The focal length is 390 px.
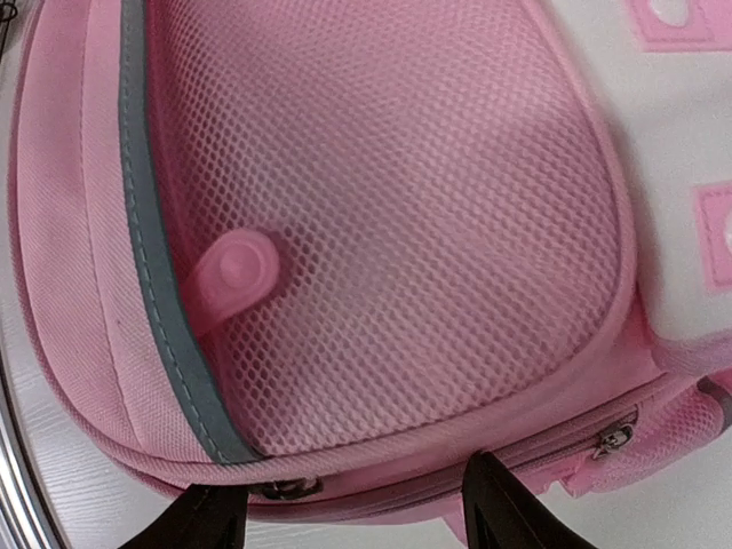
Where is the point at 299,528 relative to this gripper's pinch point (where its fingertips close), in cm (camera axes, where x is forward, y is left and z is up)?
(11.8, 3.9, -10.9)

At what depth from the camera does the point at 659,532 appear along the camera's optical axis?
7.23 inches

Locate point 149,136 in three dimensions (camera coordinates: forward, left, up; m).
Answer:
(0.075, 0.046, 0.031)

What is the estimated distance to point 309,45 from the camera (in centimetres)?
7.7

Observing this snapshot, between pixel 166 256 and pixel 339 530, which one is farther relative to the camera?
pixel 339 530

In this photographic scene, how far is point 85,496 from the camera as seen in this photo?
22.8 cm

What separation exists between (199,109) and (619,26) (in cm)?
10.4

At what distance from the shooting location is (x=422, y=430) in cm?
6.8

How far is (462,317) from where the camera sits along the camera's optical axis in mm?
71

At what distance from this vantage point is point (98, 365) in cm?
8.2

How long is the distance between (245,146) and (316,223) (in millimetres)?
23

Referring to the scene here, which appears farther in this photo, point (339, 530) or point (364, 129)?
point (339, 530)

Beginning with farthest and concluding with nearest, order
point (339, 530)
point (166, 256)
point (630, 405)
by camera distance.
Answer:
point (339, 530)
point (630, 405)
point (166, 256)

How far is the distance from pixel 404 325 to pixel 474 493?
1.85 inches

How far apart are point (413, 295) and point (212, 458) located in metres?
0.051

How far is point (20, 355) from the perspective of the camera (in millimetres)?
249

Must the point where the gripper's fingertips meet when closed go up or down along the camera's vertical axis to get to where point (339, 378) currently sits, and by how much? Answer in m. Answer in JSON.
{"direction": "up", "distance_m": 0.032}

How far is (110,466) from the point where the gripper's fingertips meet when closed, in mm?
247

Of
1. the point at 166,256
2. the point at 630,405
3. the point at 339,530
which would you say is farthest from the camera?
the point at 339,530

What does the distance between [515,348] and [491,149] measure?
39 millimetres

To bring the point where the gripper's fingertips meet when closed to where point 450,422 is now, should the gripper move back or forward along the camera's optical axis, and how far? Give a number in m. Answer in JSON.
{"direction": "back", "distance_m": 0.026}

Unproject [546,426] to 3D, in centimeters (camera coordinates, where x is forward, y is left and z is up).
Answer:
(9.1, -5.0, -4.0)

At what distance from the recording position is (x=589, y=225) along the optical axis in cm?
6.9

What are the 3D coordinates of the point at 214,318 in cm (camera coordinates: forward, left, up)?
(7.3, 2.8, -0.8)

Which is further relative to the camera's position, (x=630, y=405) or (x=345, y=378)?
(x=630, y=405)

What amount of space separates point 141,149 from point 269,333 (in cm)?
4.9

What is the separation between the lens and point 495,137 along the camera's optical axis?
72 mm
